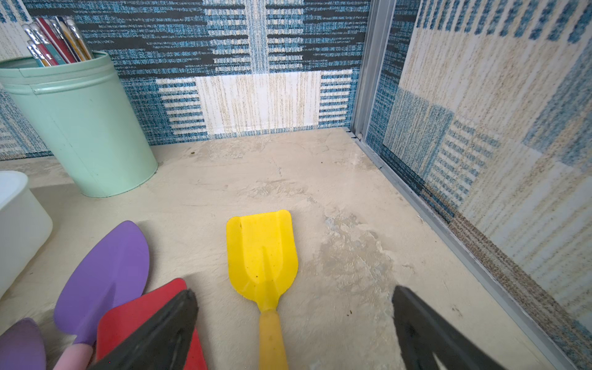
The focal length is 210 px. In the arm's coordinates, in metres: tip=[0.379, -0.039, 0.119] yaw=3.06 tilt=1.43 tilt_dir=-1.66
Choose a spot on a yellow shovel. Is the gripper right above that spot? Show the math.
Yellow shovel: at (262, 256)
Spot straight below the gripper: below the image
Error right in the image ≈ -0.032 m
Error up in the image ≈ 0.095 m
Image right, in the arm's axes = (cos(yaw), sin(yaw)) = (cos(3.06), sin(3.06)) = (-0.997, 0.082)
Image up, in the arm's axes = (-sin(yaw), cos(yaw)) = (-0.082, -0.997)
Move = error right × image right + error up × image up = -0.032 × (-0.997, 0.082) + 0.095 × (-0.082, -0.997) = (0.024, -0.097) m
Goal = tip + move = (0.379, -0.039) + (0.024, -0.097) = (0.403, -0.136) m
Length of the move = √(0.024² + (-0.097)²) = 0.100 m
Lined up (within 0.02 m)? 0.100 ≥ 0.02, so no
